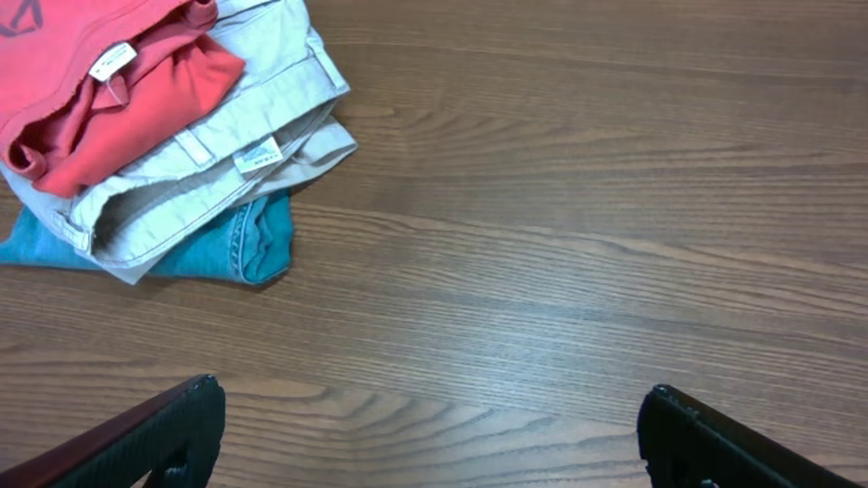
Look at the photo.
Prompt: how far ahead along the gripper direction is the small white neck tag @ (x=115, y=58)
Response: 24 cm

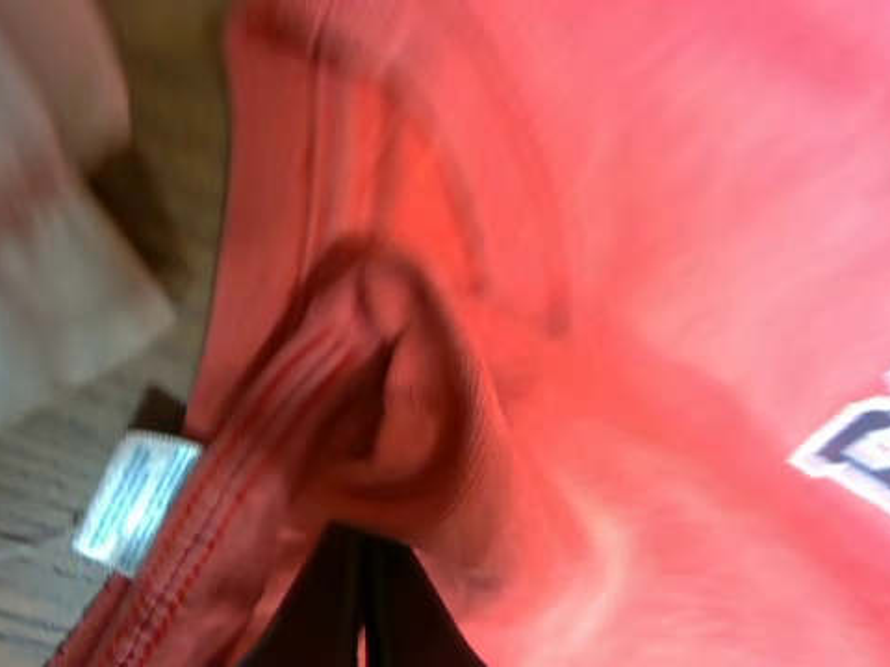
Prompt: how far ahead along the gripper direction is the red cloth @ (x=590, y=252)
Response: 4 cm

